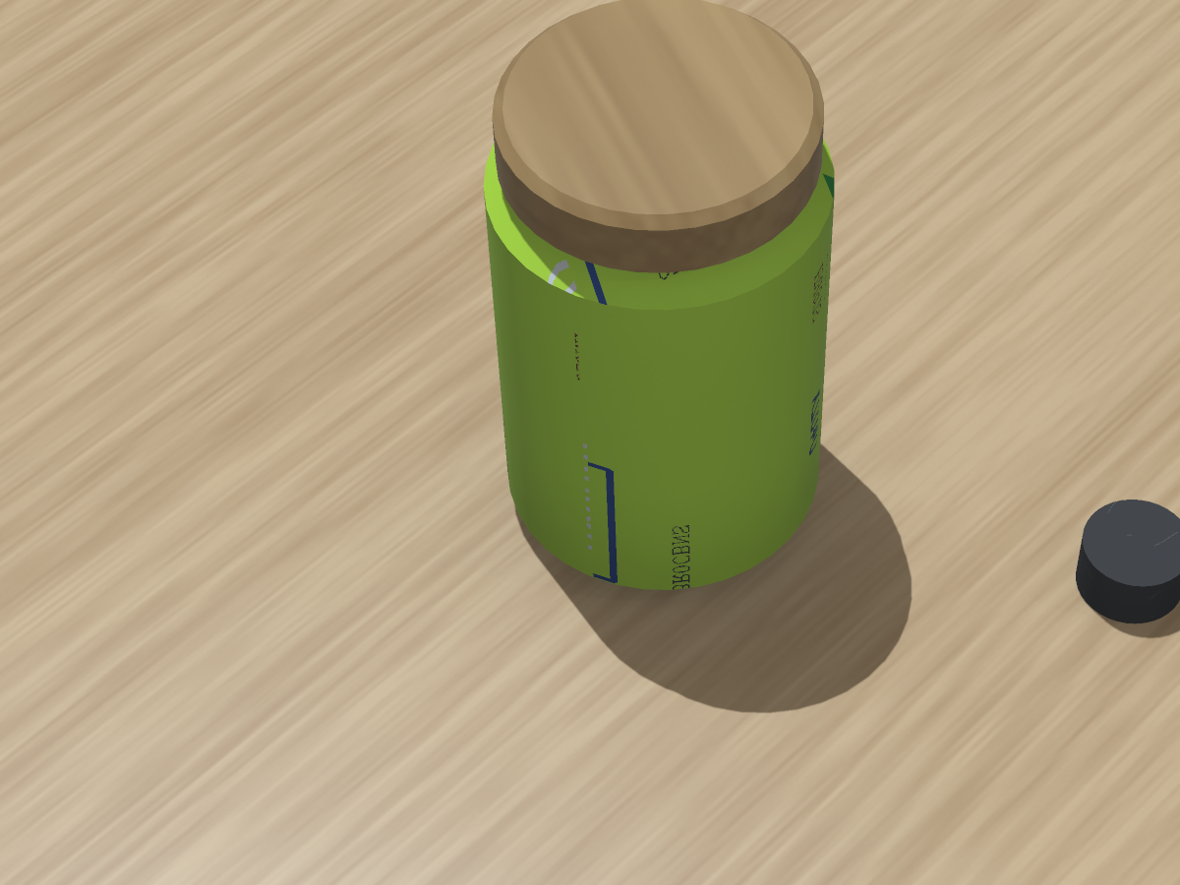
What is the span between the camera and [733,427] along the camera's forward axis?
0.530 meters

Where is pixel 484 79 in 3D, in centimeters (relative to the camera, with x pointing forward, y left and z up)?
(67.1, 2.6, 8.8)

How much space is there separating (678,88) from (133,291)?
175mm

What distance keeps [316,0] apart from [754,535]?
209 mm

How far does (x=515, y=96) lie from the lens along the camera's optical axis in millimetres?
506

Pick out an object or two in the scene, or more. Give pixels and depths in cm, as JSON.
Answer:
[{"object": "cap", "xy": [1130, 561], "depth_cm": 55.8}]

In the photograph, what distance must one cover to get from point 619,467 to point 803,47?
17.7 cm

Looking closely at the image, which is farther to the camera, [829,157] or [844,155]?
[844,155]

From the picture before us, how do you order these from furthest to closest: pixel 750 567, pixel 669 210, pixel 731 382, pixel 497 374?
pixel 497 374 > pixel 750 567 > pixel 731 382 > pixel 669 210

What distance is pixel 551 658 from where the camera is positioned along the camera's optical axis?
564 mm

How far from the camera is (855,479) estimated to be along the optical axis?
1.936 ft

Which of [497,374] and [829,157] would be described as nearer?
[829,157]

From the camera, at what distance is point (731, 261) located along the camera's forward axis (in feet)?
1.641

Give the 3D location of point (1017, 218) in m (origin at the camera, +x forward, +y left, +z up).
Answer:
(0.637, -0.098, 0.051)

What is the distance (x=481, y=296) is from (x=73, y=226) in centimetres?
9.9

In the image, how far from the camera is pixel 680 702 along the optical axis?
21.89 inches

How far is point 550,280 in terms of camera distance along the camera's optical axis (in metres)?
0.504

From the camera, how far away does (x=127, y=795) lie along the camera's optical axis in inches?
21.50
